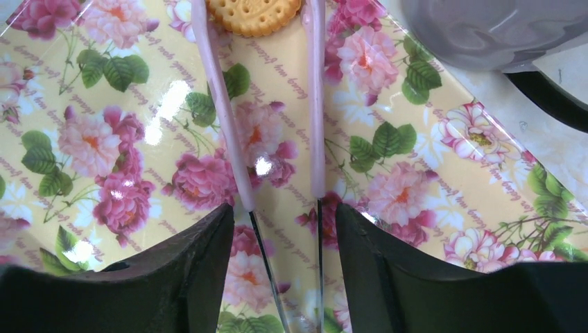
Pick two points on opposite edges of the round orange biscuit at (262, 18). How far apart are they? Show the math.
True size ≈ 3.7 cm
Endpoints: (214, 18), (292, 18)
Apparent size = 292 − 214 = 78 px
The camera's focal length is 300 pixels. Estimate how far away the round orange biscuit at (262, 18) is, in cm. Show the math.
Distance = focal length × true size ÷ apparent size = 300 × 3.7 ÷ 78 = 14.2 cm
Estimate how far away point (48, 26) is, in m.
0.145
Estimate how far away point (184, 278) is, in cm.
7.8
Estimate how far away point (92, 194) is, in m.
0.153
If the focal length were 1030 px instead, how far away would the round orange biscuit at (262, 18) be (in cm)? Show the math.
Distance = focal length × true size ÷ apparent size = 1030 × 3.7 ÷ 78 = 48.9 cm
